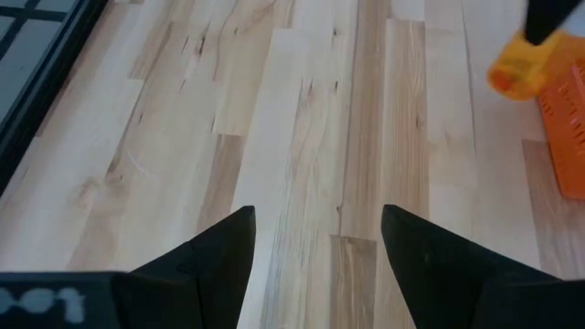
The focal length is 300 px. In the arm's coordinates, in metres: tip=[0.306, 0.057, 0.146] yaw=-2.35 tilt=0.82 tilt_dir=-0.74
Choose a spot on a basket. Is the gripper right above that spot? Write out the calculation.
Basket: at (561, 97)
Where the gripper would land: (315, 273)
Error right in the picture ≈ 0.221 m
Error up in the picture ≈ 0.139 m
Picture right, in the arm's axes = (cos(yaw), sin(yaw)) = (cos(-2.35), sin(-2.35)) = (-0.703, -0.711)
Picture up, in the arm's axes = (-sin(yaw), cos(yaw)) = (0.711, -0.703)
Move = error right × picture right + error up × picture up = 0.221 × (-0.703, -0.711) + 0.139 × (0.711, -0.703) = (-0.057, -0.255) m
Target = tip + move = (0.306, 0.057) + (-0.057, -0.255) = (0.249, -0.198) m
Length of the move = √((-0.057)² + (-0.255)²) = 0.261 m
Lined up (within 0.02 m)? 0.261 ≥ 0.02, so no
